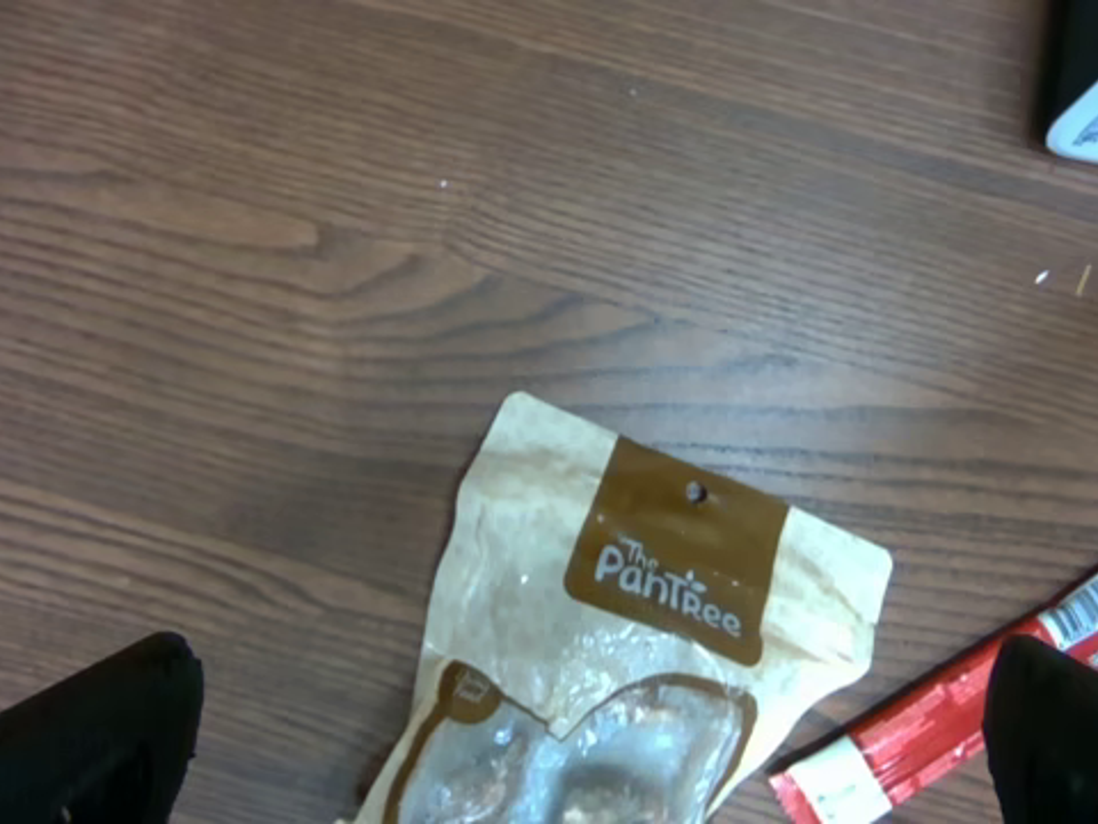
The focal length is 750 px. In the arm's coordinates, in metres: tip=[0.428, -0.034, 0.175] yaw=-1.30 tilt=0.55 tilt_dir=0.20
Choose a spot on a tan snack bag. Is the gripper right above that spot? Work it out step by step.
Tan snack bag: at (655, 605)
Spot straight below the gripper: (559, 556)
Error right in the picture ≈ 0.032 m
Error up in the picture ≈ -0.015 m
Picture right, in the arm's axes = (cos(yaw), sin(yaw)) = (cos(-1.30), sin(-1.30)) = (0.267, -0.964)
Picture up, in the arm's axes = (-sin(yaw), cos(yaw)) = (0.964, 0.267)
Move = error right · picture right + error up · picture up = 0.032 · (0.267, -0.964) + (-0.015) · (0.964, 0.267) = (-0.006, -0.035) m
Target = tip + move = (0.428, -0.034) + (-0.006, -0.035) = (0.422, -0.069) m
Length of the move = √((-0.006)² + (-0.035)²) = 0.036 m
Lined up (within 0.02 m)? 0.036 ≥ 0.02, so no
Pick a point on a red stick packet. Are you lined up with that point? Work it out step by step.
Red stick packet: at (904, 745)
Spot straight below the gripper: (559, 556)
Error right in the picture ≈ 0.125 m
Error up in the picture ≈ -0.068 m
Picture right, in the arm's axes = (cos(yaw), sin(yaw)) = (cos(-1.30), sin(-1.30)) = (0.267, -0.964)
Picture up, in the arm's axes = (-sin(yaw), cos(yaw)) = (0.964, 0.267)
Move = error right · picture right + error up · picture up = 0.125 · (0.267, -0.964) + (-0.068) · (0.964, 0.267) = (-0.032, -0.139) m
Target = tip + move = (0.428, -0.034) + (-0.032, -0.139) = (0.396, -0.173) m
Length of the move = √((-0.032)² + (-0.139)²) = 0.143 m
Lined up (within 0.02 m)? 0.143 ≥ 0.02, so no
